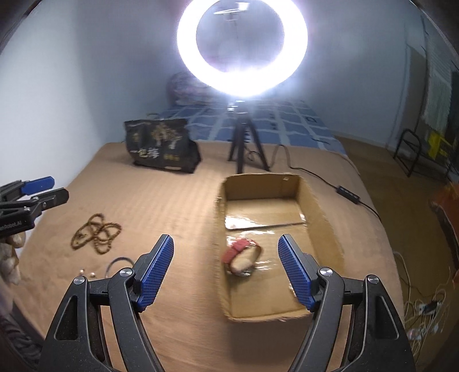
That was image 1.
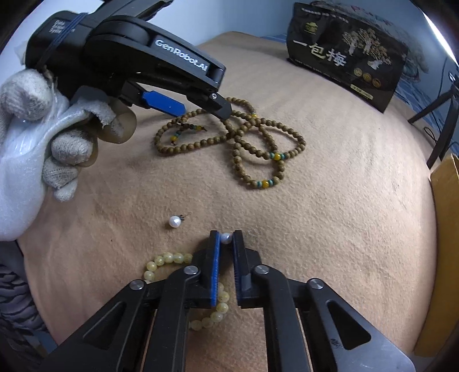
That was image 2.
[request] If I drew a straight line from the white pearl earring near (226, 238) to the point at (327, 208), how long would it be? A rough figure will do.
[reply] My estimate is 82 millimeters.
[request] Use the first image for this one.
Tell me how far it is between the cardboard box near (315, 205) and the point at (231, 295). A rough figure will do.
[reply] Straight line: 207 millimeters.
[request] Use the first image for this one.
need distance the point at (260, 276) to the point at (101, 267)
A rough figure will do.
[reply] Around 292 millimeters, point to point.
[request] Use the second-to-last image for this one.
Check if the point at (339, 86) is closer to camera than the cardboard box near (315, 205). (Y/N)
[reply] N
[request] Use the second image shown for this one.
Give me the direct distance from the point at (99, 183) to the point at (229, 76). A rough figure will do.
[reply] Estimated: 234 millimeters.
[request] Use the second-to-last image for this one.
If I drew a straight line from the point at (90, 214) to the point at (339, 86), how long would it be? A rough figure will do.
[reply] It's about 1865 millimeters.
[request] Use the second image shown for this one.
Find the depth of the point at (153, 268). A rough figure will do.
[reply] It's about 109 millimeters away.
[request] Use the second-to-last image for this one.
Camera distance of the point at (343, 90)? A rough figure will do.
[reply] 1149 millimeters or so.
